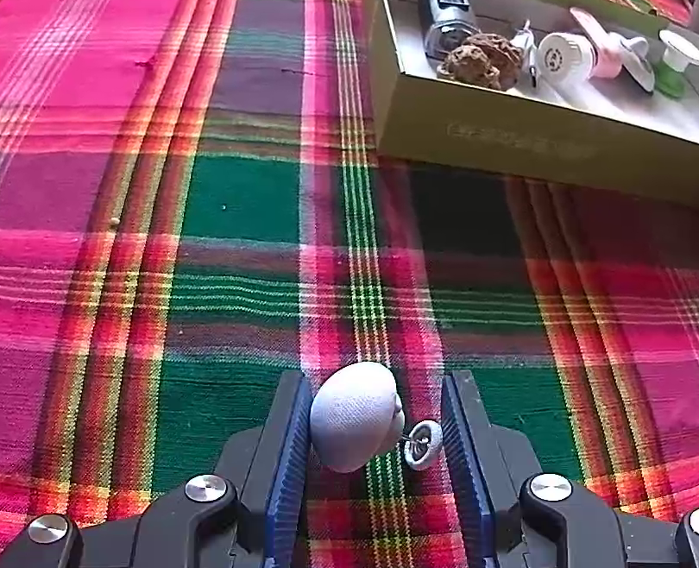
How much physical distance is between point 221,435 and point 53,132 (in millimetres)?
131

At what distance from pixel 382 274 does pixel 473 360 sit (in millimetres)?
38

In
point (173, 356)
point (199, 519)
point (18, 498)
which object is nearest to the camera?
point (199, 519)

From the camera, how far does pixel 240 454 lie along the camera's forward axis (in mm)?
91

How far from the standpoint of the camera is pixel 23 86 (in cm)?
18.4

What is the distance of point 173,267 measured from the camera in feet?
0.491

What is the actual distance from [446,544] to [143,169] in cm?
14.7

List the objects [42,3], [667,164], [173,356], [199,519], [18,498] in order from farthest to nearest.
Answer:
[42,3]
[667,164]
[173,356]
[18,498]
[199,519]

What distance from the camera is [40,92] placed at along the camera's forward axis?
7.22 inches

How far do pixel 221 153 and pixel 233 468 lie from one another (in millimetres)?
124

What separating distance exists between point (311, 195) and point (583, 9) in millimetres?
230

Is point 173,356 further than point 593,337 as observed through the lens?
No

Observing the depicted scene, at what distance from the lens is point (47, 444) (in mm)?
113

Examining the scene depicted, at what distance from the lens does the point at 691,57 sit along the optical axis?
25.4 cm

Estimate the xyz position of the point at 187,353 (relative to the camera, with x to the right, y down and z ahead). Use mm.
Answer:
(-43, 19, 135)

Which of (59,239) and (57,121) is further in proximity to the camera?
(57,121)

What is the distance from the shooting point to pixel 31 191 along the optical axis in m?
0.155

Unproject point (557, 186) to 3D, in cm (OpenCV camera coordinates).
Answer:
(8.3, -3.9, 20.0)

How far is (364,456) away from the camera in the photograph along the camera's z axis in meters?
0.111

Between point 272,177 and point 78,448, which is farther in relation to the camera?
point 272,177

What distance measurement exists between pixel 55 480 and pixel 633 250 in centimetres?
20.9

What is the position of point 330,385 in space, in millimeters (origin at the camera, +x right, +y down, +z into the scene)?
(-4, 22, 115)

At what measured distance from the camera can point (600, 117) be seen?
0.562 feet
